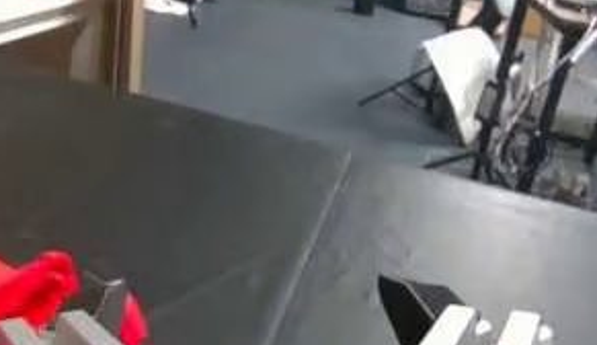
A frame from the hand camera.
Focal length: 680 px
Tell me how far into the scene point [368, 15] sits, measured from the camera. Answer in meters.
=> about 5.64 meters
depth of point [56, 11]
Answer in meters.
=> about 1.06 meters
what is distance between point [407, 50] and point [569, 124]
Answer in meters.
=> about 1.45 meters
Which is the more faraway one, point [583, 87] or point [407, 50]?
=> point [407, 50]
Find the depth of point [380, 134]. Answer in meters.
=> about 3.10 meters
